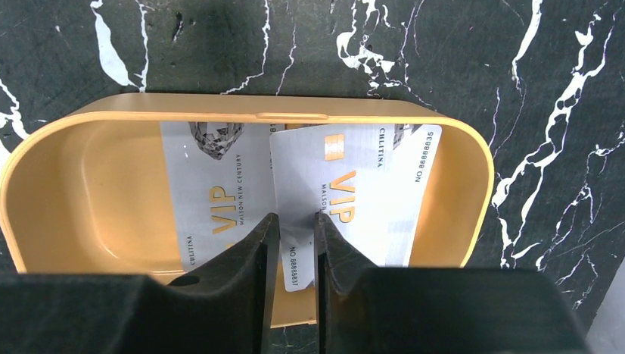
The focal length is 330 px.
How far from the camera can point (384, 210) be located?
0.516 feet

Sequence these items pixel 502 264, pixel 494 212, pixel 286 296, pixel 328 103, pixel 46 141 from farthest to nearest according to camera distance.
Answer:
pixel 502 264, pixel 494 212, pixel 286 296, pixel 328 103, pixel 46 141

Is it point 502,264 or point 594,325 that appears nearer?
point 502,264

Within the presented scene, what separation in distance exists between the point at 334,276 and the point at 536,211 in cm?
21.4

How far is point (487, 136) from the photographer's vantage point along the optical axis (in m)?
0.190

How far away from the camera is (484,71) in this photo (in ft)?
0.565

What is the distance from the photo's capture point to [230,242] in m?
0.171

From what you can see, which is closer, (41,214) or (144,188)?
(41,214)

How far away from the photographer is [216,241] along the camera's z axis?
0.168 metres

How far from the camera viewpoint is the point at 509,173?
0.206m

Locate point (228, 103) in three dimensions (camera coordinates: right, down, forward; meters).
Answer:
(-0.031, -0.027, 0.122)

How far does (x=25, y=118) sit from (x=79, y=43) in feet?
0.127

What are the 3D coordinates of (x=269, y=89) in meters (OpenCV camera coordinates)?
(-0.020, -0.040, 0.150)

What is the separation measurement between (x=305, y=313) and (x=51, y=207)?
0.384 feet

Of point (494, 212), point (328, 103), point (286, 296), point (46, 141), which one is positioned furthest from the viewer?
point (494, 212)

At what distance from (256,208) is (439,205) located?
9.5 cm

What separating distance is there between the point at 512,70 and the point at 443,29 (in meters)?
0.050

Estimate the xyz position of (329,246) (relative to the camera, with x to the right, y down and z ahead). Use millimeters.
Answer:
(5, 21, 98)

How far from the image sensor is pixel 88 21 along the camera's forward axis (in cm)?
12.4

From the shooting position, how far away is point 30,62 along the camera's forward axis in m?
0.125

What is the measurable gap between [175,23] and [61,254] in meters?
0.104

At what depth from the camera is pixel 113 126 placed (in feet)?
0.439
